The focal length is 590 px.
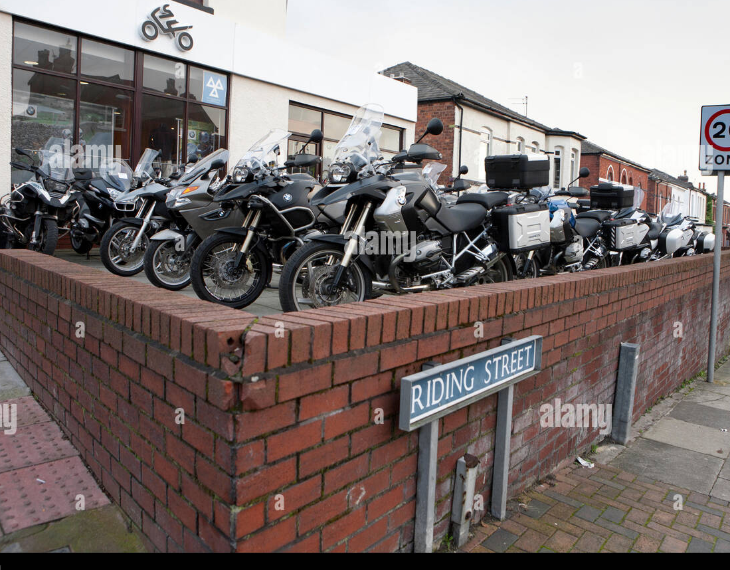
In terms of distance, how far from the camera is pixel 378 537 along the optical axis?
2.46m

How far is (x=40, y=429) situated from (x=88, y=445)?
48 cm

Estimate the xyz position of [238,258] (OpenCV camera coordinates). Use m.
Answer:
(-0.92, -0.19, 4.32)

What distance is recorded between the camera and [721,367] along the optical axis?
9.29m

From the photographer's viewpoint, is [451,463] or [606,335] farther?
[606,335]

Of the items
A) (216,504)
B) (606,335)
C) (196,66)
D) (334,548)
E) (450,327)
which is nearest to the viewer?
(216,504)

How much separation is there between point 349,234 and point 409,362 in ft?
5.44

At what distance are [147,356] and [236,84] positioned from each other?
445 inches

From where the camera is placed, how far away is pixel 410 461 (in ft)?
8.46

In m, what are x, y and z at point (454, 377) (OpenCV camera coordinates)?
(0.39, 0.40, 2.59)

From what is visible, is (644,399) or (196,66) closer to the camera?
(644,399)

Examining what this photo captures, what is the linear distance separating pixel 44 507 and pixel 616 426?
4173 millimetres

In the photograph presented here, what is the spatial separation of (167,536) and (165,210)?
428 cm

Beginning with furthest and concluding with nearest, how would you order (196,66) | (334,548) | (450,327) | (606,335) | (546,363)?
(196,66), (606,335), (546,363), (450,327), (334,548)

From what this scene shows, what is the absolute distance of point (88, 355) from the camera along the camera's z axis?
2.73 metres

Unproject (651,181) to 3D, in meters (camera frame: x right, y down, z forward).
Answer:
(21.08, -7.65, 42.97)

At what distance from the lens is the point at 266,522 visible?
6.28 ft

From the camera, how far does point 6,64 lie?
29.5ft

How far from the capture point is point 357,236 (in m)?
3.92

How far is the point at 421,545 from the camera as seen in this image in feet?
8.62

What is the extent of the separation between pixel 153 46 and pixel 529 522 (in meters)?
10.6

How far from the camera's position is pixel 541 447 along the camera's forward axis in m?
3.70
